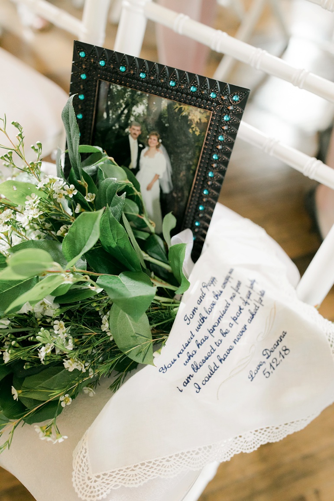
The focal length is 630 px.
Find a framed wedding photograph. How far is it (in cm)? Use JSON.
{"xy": [159, 130], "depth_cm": 65.7}
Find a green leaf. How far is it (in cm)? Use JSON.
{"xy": [72, 136], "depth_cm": 56.2}
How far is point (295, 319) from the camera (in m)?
0.612
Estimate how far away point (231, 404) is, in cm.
60.8
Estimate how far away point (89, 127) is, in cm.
68.1
